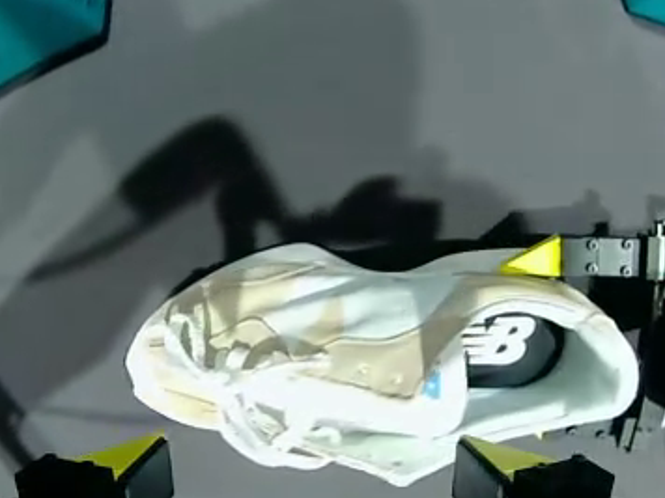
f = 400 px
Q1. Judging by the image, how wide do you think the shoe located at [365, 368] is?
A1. Approx. 9.5 centimeters

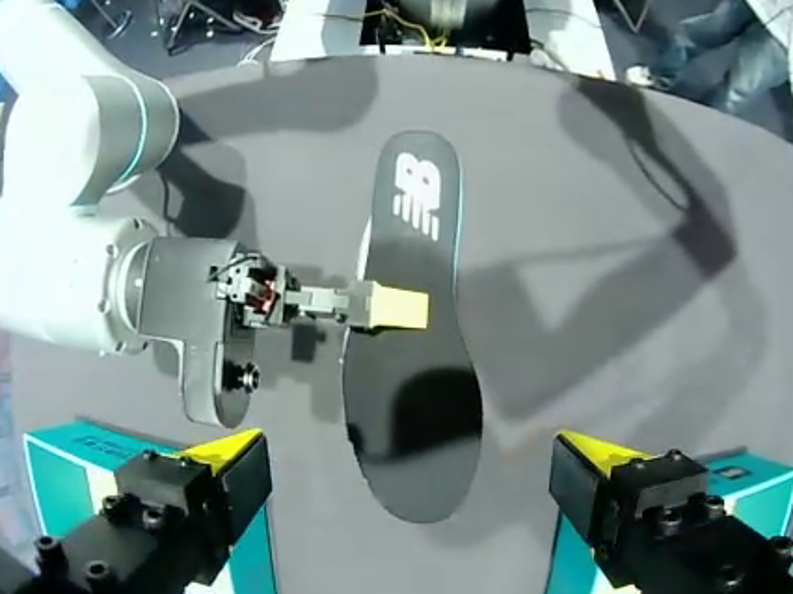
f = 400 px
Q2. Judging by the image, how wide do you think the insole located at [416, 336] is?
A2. Approx. 6.8 centimeters

